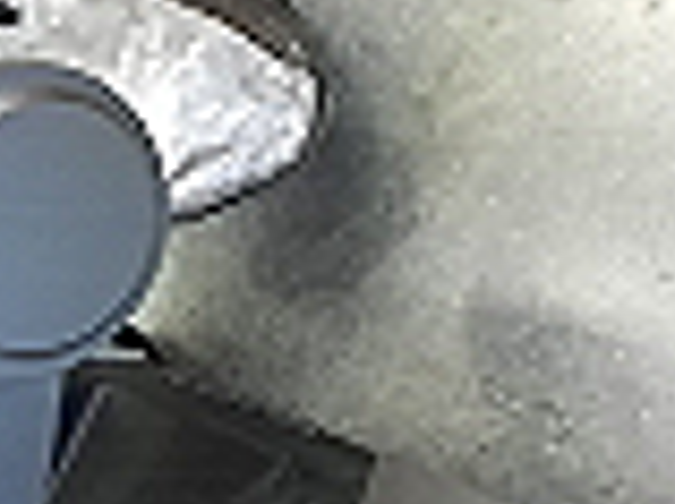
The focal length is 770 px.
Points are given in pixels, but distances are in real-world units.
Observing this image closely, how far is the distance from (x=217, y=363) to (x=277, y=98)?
0.330 meters

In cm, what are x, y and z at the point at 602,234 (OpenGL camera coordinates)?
(20.2, 1.3, -58.0)

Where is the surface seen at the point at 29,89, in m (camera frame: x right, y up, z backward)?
(-0.112, 0.059, -0.282)

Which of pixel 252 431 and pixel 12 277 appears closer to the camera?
pixel 12 277

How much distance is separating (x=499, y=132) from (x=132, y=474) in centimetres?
38.8

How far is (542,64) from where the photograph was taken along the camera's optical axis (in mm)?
635

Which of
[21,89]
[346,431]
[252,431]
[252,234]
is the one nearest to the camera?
[21,89]

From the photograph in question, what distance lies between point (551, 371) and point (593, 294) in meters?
0.067

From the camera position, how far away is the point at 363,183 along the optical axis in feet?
2.368

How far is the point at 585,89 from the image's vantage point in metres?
0.610

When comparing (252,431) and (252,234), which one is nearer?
(252,431)

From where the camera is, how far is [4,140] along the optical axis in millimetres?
274

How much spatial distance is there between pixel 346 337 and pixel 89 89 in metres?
0.433

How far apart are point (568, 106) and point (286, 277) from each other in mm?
311

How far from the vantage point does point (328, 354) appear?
0.709m

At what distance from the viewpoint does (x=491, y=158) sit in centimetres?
64.7

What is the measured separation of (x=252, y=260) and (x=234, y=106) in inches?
10.14

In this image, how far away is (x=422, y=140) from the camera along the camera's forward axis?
2.265ft

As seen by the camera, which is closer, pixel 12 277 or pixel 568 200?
pixel 12 277

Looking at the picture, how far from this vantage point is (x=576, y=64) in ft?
2.028

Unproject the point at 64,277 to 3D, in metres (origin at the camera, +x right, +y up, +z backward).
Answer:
(-0.104, -0.009, -0.299)

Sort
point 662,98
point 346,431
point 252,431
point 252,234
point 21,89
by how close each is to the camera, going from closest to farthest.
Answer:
point 21,89 < point 252,431 < point 662,98 < point 346,431 < point 252,234

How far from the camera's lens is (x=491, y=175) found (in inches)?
25.33
